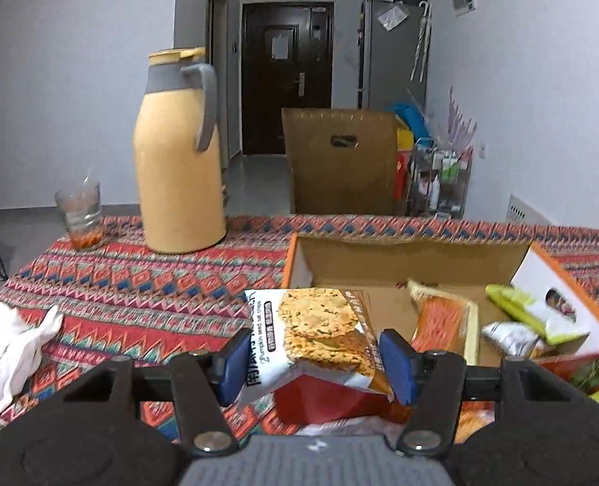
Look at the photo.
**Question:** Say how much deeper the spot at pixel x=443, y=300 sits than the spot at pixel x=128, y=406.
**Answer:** 304 millimetres

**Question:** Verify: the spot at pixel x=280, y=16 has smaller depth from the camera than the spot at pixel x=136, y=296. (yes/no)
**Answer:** No

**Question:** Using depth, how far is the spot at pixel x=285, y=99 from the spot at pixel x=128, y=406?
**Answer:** 4805 millimetres

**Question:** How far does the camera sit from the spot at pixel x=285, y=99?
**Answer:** 4470 millimetres

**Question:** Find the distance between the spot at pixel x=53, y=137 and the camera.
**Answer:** 2500 millimetres

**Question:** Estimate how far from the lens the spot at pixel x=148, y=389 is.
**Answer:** 92 millimetres

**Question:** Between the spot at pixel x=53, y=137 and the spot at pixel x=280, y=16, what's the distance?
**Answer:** 3123 millimetres

